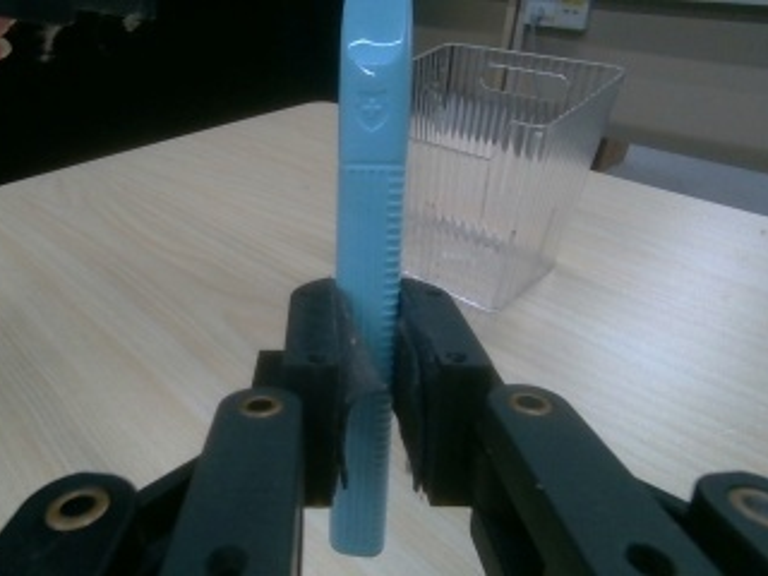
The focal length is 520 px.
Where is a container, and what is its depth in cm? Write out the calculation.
Position in the image: (512, 109)
Opposite edges: (484, 308), (520, 54)
Span in the image = √((520 − 484)² + (308 − 54)²) = 257 px
True span ≈ 14.7 cm
Distance from the camera = focal length × true span / span in the image = 520 × 14.7 / 257 = 29.7 cm
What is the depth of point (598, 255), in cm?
33.2
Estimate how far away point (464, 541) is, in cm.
18.0
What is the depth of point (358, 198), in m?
0.077
